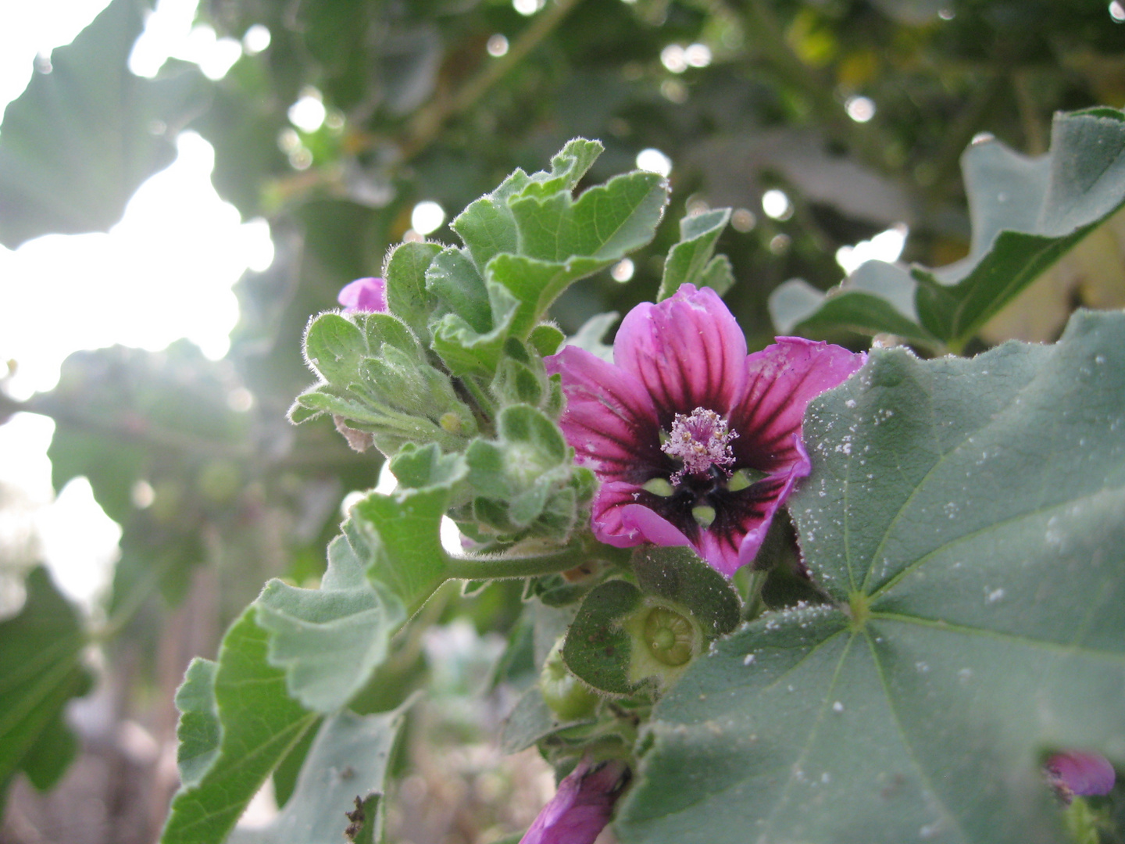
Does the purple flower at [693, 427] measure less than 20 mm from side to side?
no
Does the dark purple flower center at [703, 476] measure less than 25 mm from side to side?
yes
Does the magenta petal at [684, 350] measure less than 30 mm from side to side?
yes
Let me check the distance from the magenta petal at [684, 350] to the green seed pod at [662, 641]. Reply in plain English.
Measured point to point, the magenta petal at [684, 350] and the green seed pod at [662, 641] are 33 mm apart.
